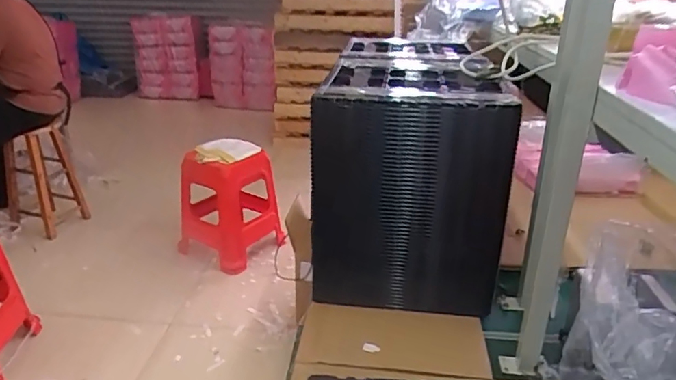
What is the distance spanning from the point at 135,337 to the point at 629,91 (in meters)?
1.847

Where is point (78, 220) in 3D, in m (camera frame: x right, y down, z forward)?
(-1.286, 0.151, 2.595)

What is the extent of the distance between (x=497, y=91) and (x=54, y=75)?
2064 mm

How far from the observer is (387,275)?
1.012 meters

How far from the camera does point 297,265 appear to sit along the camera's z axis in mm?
1888

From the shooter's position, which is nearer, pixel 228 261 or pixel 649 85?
pixel 649 85

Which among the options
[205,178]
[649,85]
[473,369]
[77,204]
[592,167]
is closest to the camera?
[649,85]

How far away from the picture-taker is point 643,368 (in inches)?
23.45

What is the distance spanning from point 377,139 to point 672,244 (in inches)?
18.41

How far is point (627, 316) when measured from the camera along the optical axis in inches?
25.10

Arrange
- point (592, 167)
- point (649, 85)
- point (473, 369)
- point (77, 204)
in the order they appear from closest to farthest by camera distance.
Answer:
point (649, 85) → point (473, 369) → point (592, 167) → point (77, 204)

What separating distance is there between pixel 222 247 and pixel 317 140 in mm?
1584

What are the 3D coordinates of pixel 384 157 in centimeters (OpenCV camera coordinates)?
(8.1, -5.7, 91.4)

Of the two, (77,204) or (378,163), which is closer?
(378,163)

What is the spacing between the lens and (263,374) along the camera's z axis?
1797 millimetres

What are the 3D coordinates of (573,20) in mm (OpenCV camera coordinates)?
(326, -236, 726)

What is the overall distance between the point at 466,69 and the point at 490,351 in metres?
0.548

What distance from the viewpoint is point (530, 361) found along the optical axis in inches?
34.10

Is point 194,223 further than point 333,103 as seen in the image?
Yes

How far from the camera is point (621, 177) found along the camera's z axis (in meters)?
1.352

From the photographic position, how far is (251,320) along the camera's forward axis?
2.040 m

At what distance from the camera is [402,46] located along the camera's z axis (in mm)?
1355

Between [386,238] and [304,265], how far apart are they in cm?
87.8
